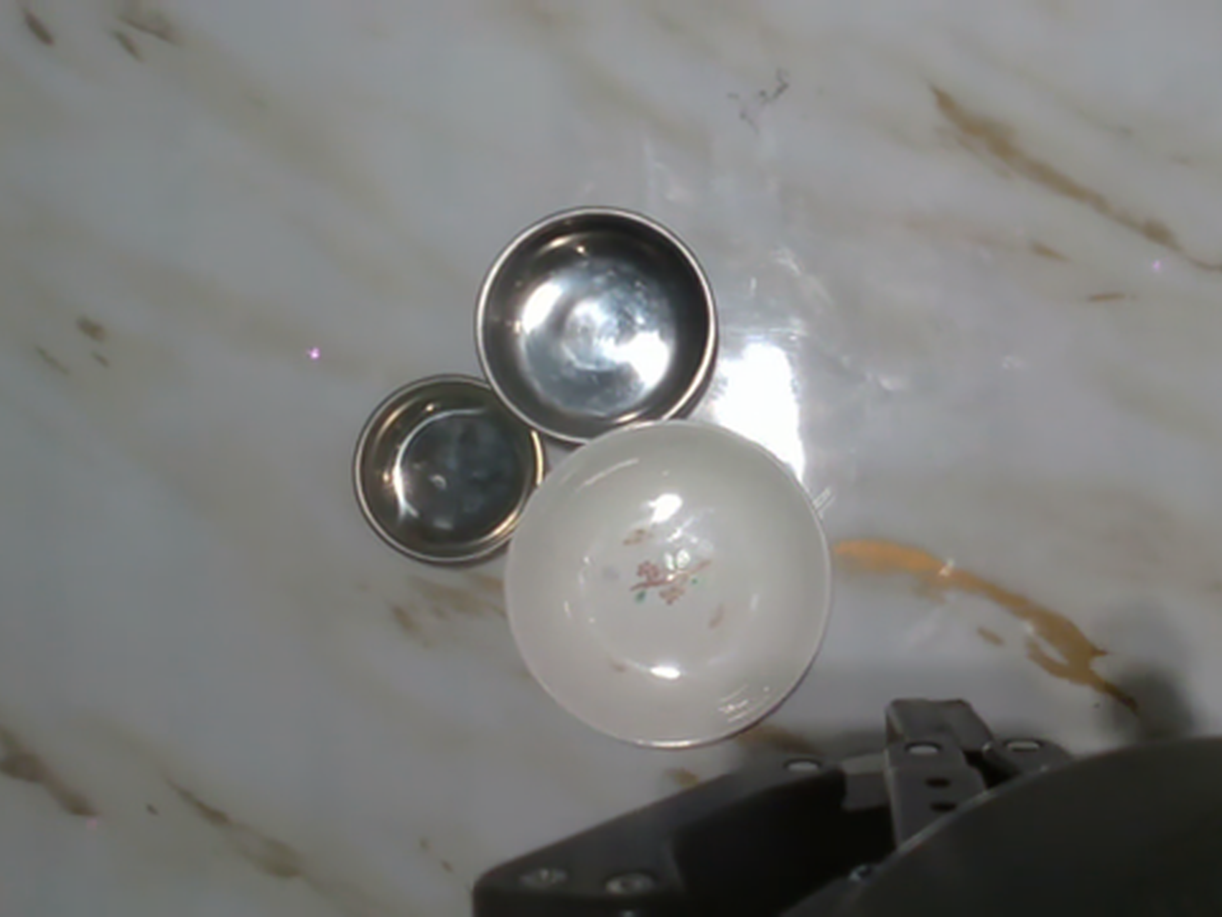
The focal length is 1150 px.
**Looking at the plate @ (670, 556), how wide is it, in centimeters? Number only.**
10.3

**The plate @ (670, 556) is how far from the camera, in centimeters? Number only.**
37.3

